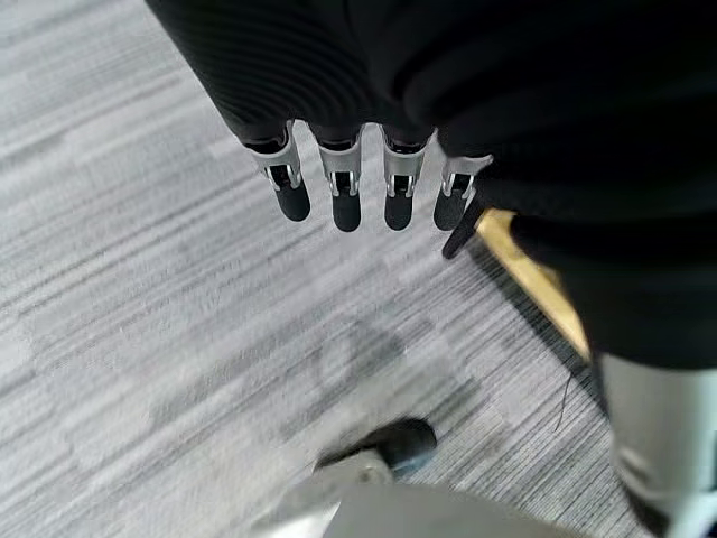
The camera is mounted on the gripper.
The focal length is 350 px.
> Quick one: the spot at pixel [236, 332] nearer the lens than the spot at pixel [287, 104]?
no
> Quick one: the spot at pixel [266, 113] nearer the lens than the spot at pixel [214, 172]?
yes
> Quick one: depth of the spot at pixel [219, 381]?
~53.7 centimeters
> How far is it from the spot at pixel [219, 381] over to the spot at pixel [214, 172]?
~38.2 centimeters
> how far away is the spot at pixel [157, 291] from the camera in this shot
~57.4 centimeters
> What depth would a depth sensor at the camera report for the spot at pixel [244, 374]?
~54.3 centimeters
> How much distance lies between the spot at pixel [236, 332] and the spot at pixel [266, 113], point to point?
~51.9 centimeters
